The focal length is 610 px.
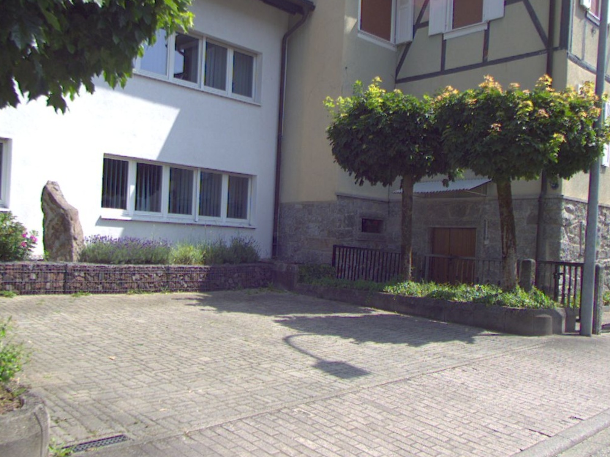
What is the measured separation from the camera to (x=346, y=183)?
14043 mm

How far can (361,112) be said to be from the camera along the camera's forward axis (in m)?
10.9

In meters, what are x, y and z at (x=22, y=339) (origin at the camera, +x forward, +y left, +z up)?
(6.13, 3.00, -1.13)

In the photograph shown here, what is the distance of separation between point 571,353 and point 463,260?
6.07 meters

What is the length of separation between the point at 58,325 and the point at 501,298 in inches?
253

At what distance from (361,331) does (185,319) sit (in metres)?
2.39

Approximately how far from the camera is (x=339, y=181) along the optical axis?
13.9m

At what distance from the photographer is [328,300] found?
36.7 ft

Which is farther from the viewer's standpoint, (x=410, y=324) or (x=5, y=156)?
(x=5, y=156)

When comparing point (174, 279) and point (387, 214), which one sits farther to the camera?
point (387, 214)

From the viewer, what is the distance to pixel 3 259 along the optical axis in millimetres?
9242

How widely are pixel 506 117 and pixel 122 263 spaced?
257 inches

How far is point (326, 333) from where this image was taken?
309 inches

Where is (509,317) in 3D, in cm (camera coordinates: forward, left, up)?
(927, -296, -126)

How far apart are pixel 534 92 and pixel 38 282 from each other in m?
10.1

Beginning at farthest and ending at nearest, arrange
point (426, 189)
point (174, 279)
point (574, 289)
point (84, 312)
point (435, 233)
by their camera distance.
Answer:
point (435, 233) → point (426, 189) → point (174, 279) → point (574, 289) → point (84, 312)

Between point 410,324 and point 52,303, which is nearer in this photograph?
point 52,303

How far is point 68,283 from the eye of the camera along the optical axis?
31.2 ft

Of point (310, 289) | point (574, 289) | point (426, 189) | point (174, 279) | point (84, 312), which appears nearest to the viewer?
point (84, 312)

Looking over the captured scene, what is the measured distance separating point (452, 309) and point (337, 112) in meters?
3.90

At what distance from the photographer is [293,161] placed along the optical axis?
14.9 metres

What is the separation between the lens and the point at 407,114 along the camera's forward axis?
406 inches

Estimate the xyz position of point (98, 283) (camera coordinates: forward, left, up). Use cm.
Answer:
(988, 348, -90)
